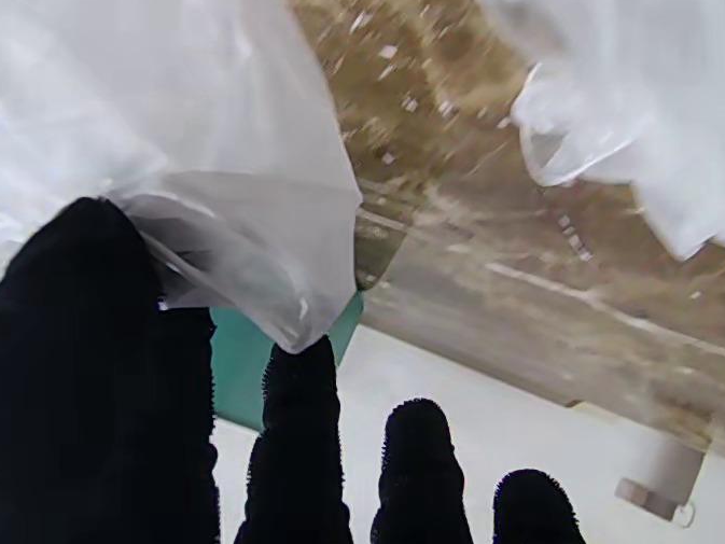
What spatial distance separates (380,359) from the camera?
69.2cm

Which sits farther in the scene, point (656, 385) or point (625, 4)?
point (656, 385)

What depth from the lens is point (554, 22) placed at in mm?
160

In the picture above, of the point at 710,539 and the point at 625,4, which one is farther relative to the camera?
the point at 710,539

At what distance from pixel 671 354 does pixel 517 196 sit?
0.154 metres

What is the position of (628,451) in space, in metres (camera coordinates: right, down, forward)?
(0.240, 0.167, 0.587)

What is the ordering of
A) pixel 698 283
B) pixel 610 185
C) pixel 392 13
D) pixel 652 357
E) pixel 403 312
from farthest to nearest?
pixel 403 312
pixel 652 357
pixel 698 283
pixel 610 185
pixel 392 13

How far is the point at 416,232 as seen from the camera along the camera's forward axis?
33.6 cm

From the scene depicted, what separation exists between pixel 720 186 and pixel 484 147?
7.7 centimetres

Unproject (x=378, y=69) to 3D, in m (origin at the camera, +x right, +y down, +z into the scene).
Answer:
(0.004, -0.071, 0.212)

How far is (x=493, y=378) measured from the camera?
642mm

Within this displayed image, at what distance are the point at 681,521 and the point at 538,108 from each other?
499 mm

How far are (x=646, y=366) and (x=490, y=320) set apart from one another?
99mm

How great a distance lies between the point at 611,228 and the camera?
0.247 m

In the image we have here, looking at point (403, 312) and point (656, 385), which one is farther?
point (403, 312)

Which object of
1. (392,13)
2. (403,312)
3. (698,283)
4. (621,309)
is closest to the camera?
(392,13)

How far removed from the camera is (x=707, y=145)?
0.171 metres

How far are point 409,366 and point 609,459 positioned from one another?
0.683 feet

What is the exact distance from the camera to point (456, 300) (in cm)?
42.7

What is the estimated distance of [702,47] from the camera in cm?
14.9

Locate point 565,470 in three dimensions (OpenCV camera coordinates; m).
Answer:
(0.188, 0.189, 0.596)

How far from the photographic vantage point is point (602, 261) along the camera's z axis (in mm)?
276
